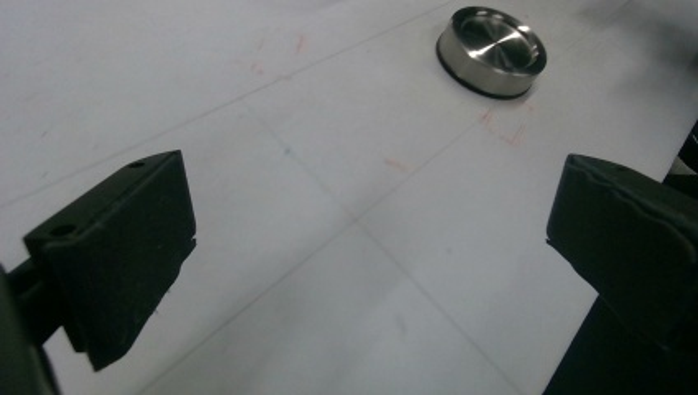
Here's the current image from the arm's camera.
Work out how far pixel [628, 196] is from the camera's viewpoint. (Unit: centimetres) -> 6.8 cm.
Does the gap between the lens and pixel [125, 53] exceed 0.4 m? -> No.
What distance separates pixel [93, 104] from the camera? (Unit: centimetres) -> 17.2 cm.
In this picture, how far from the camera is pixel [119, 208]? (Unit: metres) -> 0.063 m.
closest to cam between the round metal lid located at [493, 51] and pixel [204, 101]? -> Pixel [204, 101].
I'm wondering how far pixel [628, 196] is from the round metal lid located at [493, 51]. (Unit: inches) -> 7.8 in.
